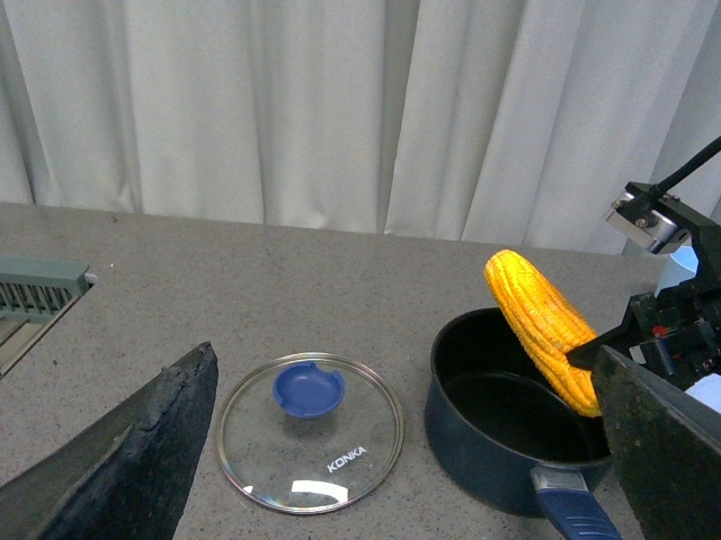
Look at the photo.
Left/right offset of the lid near (x=309, y=435) with respect to the end effector? 5.5 cm left.
left/right distance from the fingertips to the cob 13.3 cm right.
Estimate how far from the lens the lid near (x=309, y=435) is. ~40.2 cm.
For alignment with the lid near (x=309, y=435), how much vertical motion in the tool frame does the gripper need? 25.7 cm down.
Along the line the hand is pointing, how far ahead of the fingertips does the cob lie? ~19.6 cm.
